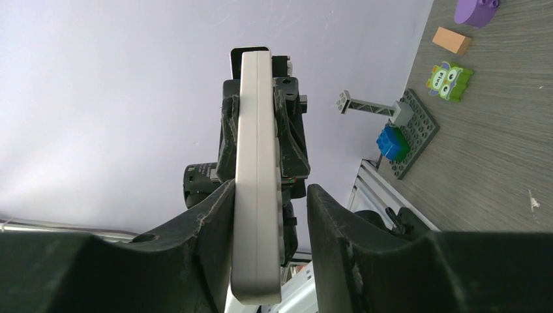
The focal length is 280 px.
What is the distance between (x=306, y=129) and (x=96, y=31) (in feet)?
1.545

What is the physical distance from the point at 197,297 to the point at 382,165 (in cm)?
58.4

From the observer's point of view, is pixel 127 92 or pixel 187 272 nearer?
pixel 187 272

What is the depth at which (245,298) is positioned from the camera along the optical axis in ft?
0.340

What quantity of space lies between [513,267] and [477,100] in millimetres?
445

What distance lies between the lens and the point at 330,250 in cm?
9.4

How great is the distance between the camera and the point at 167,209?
27.19 inches

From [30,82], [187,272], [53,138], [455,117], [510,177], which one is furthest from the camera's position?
[53,138]

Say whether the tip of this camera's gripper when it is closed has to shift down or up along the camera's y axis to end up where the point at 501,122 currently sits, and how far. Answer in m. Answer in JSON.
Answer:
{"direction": "up", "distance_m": 0.060}

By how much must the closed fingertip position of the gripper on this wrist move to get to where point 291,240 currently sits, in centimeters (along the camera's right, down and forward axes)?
(1.8, 8.2, 18.3)

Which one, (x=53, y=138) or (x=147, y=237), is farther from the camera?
(x=53, y=138)

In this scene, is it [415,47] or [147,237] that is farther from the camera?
[415,47]

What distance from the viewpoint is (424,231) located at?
442 mm

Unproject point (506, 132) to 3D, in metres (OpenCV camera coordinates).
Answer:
(0.277, -0.031, 0.339)

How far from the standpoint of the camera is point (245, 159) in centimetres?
13.5

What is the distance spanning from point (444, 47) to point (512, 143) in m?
0.221

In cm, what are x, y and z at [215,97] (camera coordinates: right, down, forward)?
(-13.5, -13.0, 60.9)

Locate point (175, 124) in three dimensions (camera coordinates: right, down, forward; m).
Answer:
(-0.228, -0.072, 0.621)

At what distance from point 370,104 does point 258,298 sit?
0.464 metres

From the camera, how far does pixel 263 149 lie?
0.449ft

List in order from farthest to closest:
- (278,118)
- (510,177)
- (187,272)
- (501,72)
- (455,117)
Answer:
1. (455,117)
2. (501,72)
3. (510,177)
4. (278,118)
5. (187,272)

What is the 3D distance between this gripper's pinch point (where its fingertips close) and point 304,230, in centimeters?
63.1

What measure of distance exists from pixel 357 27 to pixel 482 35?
0.250m

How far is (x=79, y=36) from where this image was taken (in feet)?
1.782

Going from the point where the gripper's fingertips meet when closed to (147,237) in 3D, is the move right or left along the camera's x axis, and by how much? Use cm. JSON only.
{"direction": "left", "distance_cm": 3.3}

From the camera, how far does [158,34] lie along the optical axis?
55.6cm

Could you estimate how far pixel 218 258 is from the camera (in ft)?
0.346
